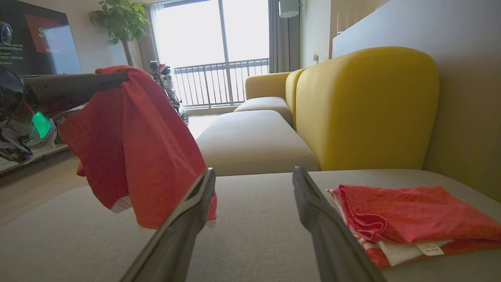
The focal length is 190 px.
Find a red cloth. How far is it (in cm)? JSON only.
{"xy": [127, 136], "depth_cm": 19.1}
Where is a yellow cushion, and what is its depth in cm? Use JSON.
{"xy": [368, 92], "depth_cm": 55.3}
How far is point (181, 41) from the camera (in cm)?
373.5
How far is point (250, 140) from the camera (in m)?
0.864
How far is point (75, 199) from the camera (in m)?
0.476
